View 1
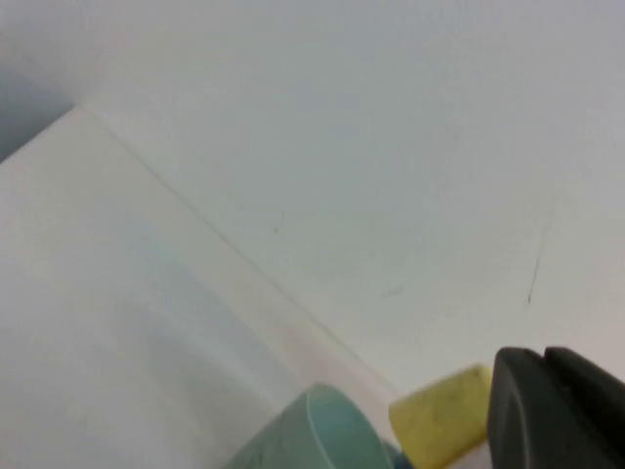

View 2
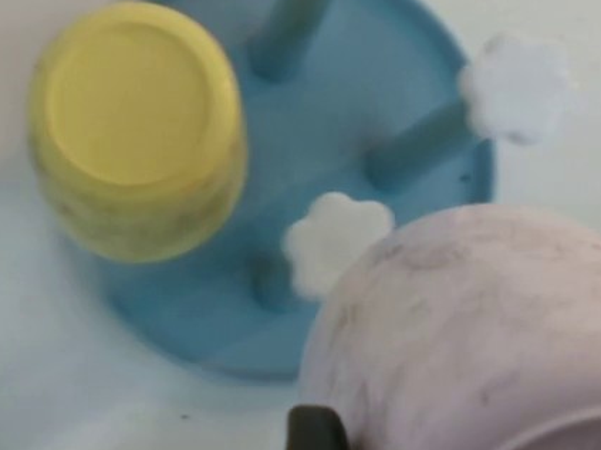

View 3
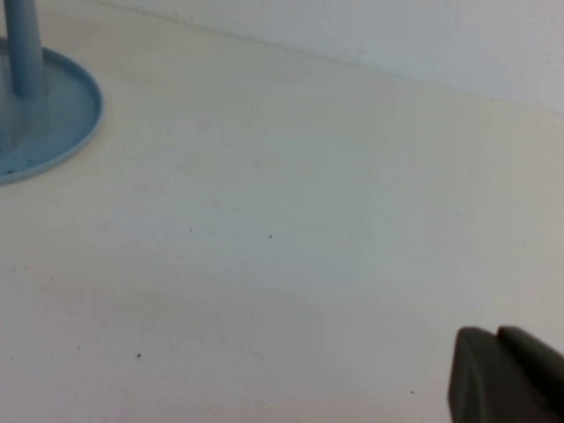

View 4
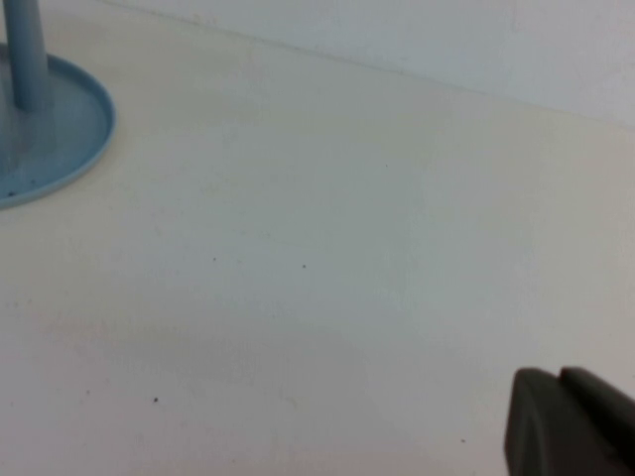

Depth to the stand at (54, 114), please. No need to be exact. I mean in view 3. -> ~38 cm
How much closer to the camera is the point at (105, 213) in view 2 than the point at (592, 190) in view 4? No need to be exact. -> 23 cm
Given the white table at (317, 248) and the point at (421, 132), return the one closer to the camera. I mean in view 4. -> the white table at (317, 248)
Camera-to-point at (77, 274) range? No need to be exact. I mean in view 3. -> ~29 cm
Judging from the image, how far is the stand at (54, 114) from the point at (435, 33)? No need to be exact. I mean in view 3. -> ~35 cm
